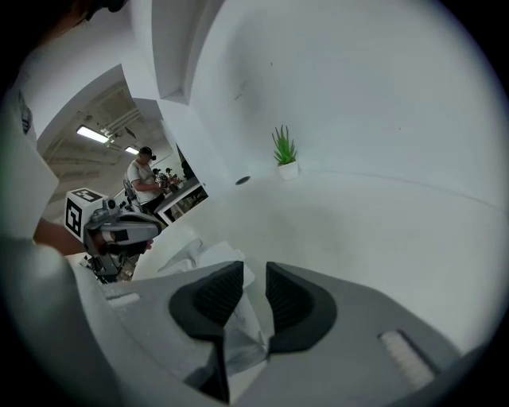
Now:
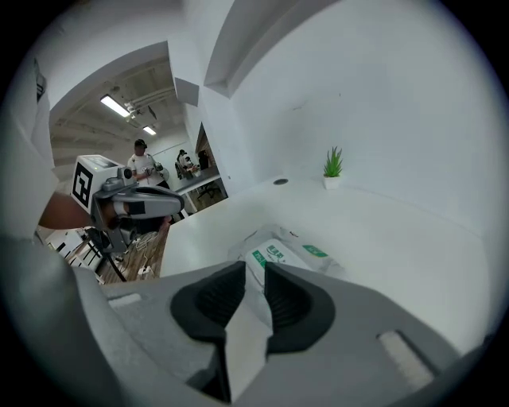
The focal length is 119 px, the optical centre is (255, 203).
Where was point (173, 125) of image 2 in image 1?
[155, 140]
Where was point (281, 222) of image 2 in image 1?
[222, 231]
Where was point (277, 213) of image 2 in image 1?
[223, 220]
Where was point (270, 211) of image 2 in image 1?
[218, 219]
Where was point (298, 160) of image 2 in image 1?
[256, 152]
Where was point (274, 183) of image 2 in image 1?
[236, 183]
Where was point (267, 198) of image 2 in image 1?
[223, 203]
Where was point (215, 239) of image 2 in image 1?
[167, 257]
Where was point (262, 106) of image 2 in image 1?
[212, 104]
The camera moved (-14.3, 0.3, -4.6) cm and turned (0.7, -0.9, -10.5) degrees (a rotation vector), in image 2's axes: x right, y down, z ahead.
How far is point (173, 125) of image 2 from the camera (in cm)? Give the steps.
Match in image 1: (155, 140)
Lens distortion: too large to triangulate
Depth ≈ 442.7 cm
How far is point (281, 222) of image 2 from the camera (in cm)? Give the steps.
Match in image 1: (222, 231)
Lens distortion: small
Corrected for the turn = (222, 231) rotated by (-0.7, 0.9, 10.5) degrees = (219, 226)
Parallax in x = 219 − 281 = -62 px
Pixels from centre = 219 − 255 = -36 px
Depth = (focal length × move right − pixels from centre × move ahead) ÷ parallax = (119 × (-14.3) − (-36) × (-4.6)) ÷ (-62) = (-1701.7 − 165.6) ÷ (-62) = -1867.3 ÷ (-62) = 30.1 cm
